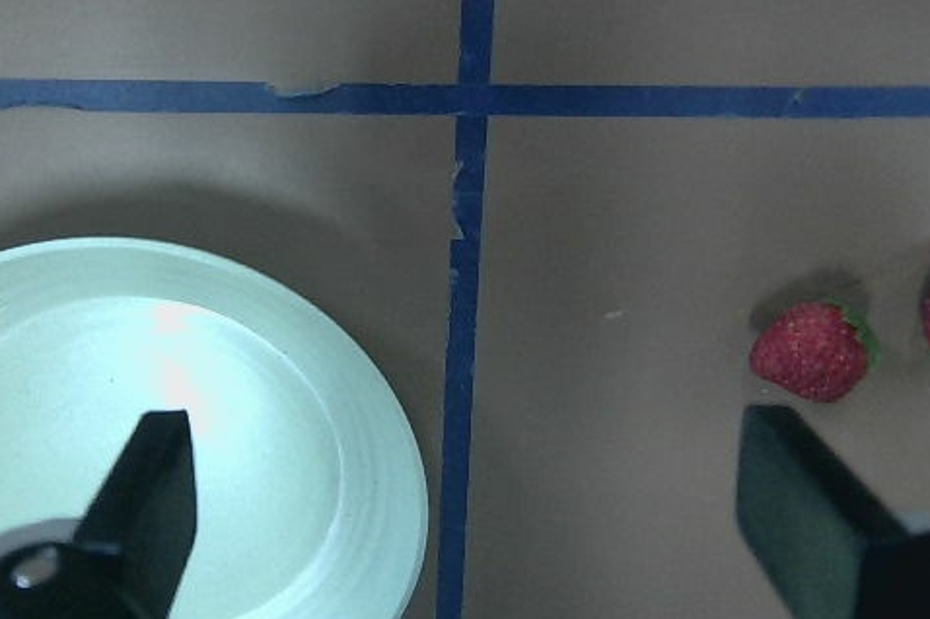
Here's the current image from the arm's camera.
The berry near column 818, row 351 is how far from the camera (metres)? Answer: 0.280 metres
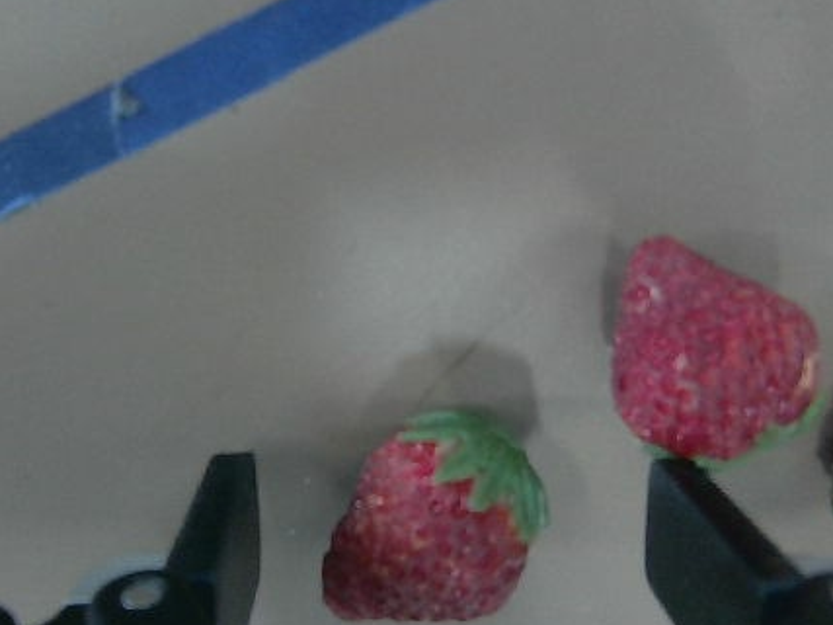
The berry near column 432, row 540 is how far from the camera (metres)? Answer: 0.137 metres
